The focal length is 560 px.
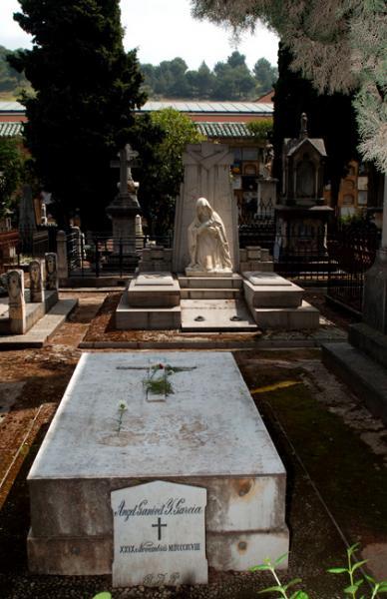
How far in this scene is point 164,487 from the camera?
330 centimetres

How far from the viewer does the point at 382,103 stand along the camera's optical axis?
5434 mm

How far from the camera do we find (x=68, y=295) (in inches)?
591

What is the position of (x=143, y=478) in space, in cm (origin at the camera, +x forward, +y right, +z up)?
(332, -30, -105)

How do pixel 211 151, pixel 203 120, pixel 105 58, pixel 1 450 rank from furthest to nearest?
1. pixel 203 120
2. pixel 105 58
3. pixel 211 151
4. pixel 1 450

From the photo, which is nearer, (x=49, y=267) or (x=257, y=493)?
(x=257, y=493)

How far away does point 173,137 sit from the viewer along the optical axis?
127 ft

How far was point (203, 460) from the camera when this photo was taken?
11.6ft

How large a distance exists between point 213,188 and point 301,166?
27.8 feet

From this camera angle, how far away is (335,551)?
3.66 m

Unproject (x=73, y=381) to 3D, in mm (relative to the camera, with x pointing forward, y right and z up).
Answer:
(5059, -1079, -739)

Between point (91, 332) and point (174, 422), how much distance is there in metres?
5.93

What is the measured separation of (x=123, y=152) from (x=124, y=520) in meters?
18.7

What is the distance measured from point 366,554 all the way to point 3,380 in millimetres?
5158

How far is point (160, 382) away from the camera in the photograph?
4.83 metres

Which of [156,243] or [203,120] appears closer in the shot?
[156,243]

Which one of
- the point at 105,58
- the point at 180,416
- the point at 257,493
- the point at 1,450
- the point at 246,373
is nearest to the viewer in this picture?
the point at 257,493

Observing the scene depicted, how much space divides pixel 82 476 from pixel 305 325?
7.40 metres

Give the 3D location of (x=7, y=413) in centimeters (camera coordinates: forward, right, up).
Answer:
(609, -201, -123)

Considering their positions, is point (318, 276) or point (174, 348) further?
point (318, 276)

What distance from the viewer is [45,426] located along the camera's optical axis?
5.70m

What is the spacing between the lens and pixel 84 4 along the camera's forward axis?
78.9 feet

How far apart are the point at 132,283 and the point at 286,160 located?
36.5 feet
